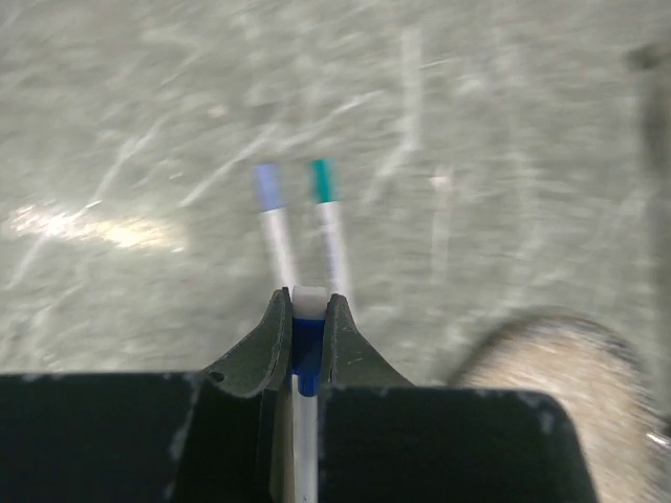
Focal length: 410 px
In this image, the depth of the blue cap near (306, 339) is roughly 9.9cm.
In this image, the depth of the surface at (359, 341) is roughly 9.8cm.
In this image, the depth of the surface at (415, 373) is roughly 31.5cm.
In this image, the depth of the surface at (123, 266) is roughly 24.6cm.
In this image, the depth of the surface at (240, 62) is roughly 27.6cm.
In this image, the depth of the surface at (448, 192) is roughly 33.2cm.
